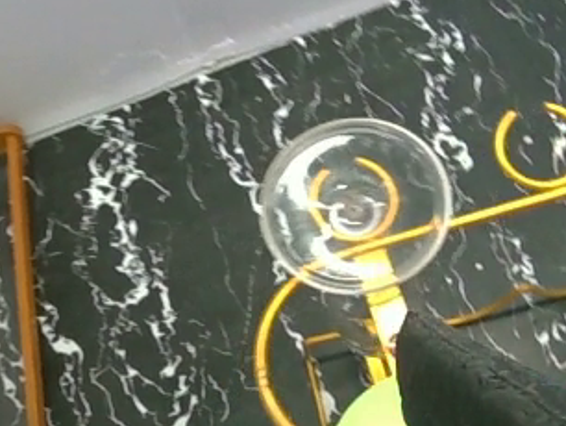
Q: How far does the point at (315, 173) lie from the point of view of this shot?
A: Around 28.5 centimeters.
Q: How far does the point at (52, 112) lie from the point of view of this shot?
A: Around 74.0 centimeters.
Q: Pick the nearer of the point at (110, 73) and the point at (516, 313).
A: The point at (516, 313).
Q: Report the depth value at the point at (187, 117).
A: Around 72.4 centimeters.
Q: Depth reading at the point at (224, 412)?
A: Around 59.5 centimeters.
